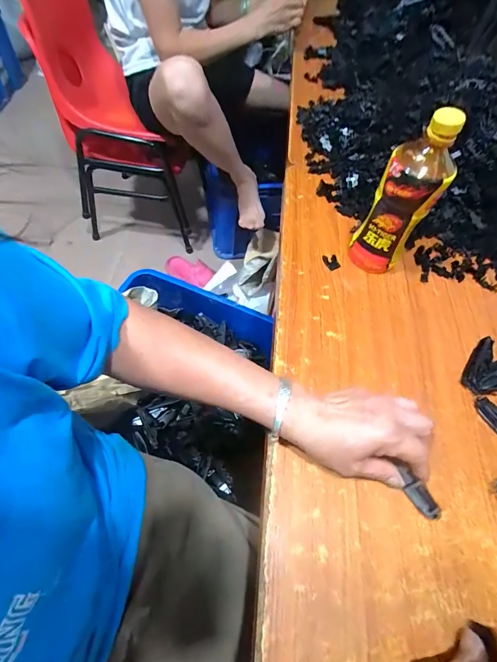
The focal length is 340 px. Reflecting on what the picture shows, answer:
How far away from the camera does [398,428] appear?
11.87 inches

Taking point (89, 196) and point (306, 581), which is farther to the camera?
point (89, 196)

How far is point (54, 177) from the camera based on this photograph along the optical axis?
1.224 m

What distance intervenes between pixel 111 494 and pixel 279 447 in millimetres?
192

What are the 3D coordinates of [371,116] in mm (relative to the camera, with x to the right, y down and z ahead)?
(208, -363, 582)

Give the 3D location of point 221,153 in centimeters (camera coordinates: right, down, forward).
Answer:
(-6.7, -44.6, 86.2)

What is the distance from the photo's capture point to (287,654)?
26.8 cm

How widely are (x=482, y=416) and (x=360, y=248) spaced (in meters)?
0.253

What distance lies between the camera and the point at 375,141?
562 mm

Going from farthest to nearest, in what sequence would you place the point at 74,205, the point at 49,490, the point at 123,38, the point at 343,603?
1. the point at 74,205
2. the point at 123,38
3. the point at 343,603
4. the point at 49,490

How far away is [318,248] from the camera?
49.8 cm

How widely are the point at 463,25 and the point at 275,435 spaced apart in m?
0.868

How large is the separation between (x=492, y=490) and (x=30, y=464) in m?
0.414

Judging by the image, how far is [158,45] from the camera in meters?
0.814

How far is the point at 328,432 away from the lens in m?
0.310

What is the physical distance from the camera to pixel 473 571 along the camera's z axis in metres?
0.311

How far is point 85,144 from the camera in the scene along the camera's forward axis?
3.297ft

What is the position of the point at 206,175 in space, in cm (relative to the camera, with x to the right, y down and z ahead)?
(-13.6, -50.5, 111.4)

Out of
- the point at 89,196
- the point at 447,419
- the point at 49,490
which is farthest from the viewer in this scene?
the point at 89,196

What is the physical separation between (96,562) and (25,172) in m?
1.371

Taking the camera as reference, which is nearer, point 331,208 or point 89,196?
point 331,208

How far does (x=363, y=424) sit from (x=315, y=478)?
0.078 metres

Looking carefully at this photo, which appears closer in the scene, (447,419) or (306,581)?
(306,581)
